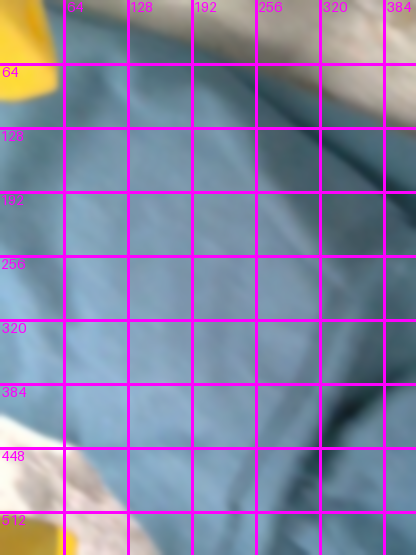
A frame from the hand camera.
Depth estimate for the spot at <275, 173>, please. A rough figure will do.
roughly 12 centimetres
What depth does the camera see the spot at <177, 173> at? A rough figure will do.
roughly 13 centimetres
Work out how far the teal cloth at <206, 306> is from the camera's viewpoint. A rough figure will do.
roughly 15 centimetres
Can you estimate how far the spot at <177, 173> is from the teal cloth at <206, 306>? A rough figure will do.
roughly 4 centimetres
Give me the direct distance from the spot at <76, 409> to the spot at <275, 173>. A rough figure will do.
roughly 16 centimetres
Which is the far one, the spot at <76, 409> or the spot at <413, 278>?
the spot at <76, 409>
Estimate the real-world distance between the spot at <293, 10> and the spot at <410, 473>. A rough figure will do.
roughly 13 centimetres
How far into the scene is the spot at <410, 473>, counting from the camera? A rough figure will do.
roughly 16 centimetres
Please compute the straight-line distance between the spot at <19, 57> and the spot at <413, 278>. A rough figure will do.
roughly 9 centimetres
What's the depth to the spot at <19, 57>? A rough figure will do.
roughly 8 centimetres
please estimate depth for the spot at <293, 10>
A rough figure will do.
roughly 10 centimetres
